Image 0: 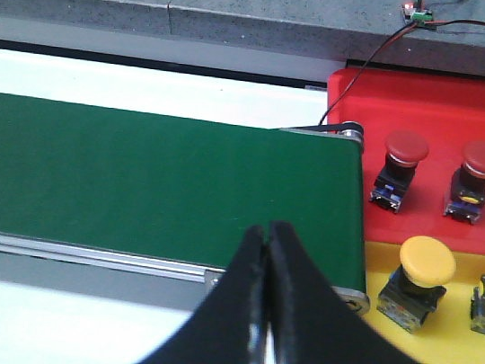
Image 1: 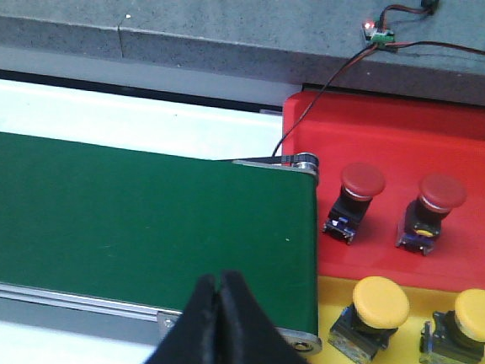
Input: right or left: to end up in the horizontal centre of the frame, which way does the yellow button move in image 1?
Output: left
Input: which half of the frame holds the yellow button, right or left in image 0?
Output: right
